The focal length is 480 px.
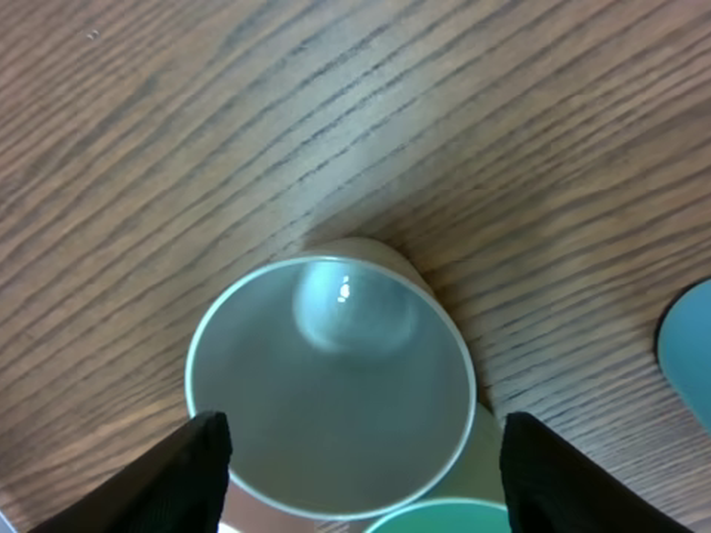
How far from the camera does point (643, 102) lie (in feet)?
0.59

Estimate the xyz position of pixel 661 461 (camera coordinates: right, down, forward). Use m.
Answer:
(0.136, 0.086, 0.211)

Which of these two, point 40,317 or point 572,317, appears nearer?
point 572,317

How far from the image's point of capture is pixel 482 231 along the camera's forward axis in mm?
195

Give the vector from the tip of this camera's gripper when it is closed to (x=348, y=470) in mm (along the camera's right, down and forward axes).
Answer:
(-2, 30, 57)

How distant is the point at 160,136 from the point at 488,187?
136 mm

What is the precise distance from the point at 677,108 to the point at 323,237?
144 mm

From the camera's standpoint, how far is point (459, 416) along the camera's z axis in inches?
5.38

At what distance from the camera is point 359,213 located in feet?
0.65

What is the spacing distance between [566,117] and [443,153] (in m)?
0.05

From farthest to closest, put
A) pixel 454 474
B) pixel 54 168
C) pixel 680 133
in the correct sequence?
pixel 54 168
pixel 680 133
pixel 454 474

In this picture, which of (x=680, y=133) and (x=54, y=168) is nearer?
(x=680, y=133)

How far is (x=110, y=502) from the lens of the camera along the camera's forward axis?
0.199ft

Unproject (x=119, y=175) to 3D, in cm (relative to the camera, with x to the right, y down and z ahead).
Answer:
(-10.1, -3.9, 20.5)

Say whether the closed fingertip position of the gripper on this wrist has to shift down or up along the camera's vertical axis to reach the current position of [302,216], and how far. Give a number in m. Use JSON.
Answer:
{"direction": "up", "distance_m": 0.055}

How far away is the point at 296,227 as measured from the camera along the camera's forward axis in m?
0.20

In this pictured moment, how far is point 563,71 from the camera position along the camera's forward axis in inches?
7.04

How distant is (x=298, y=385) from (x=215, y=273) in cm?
6.4

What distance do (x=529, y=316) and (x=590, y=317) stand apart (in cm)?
2.5

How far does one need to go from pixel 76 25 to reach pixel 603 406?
27.2cm

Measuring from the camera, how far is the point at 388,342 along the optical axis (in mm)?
205

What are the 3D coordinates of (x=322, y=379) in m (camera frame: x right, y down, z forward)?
(-0.013, 0.046, 0.194)

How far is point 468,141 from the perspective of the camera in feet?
0.62

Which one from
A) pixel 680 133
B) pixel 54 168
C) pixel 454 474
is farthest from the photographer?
pixel 54 168

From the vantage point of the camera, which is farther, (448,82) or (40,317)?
(40,317)

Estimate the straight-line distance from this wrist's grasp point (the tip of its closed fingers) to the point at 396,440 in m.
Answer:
0.07

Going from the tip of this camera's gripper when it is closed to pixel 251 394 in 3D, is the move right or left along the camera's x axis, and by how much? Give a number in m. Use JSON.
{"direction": "left", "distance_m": 0.035}
